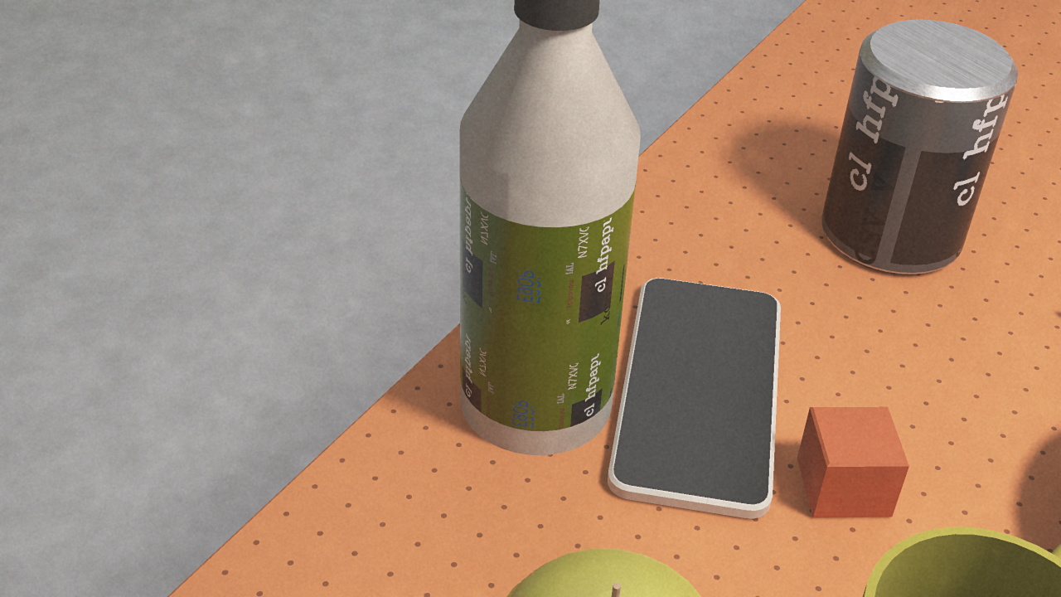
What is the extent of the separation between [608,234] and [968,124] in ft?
0.694

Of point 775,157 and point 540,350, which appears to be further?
point 775,157

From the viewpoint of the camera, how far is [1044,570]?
40.6 centimetres

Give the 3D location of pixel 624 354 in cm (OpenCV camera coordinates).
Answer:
(4.4, 2.6, 59.5)

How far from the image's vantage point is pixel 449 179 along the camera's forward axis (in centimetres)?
210.1

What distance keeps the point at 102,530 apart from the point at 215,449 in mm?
173

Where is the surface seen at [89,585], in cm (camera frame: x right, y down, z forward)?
(-50.9, 33.1, 145.7)

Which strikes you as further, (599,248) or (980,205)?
(980,205)

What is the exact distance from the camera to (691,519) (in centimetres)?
52.0

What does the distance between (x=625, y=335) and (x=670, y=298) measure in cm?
3.1

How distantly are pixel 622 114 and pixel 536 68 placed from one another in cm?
3.9

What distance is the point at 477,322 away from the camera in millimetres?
512

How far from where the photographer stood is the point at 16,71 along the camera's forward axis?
2.315 meters

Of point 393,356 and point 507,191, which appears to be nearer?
point 507,191

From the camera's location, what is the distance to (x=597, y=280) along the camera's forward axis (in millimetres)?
489

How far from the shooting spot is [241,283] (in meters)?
1.879

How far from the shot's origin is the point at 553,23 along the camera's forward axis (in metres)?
0.432
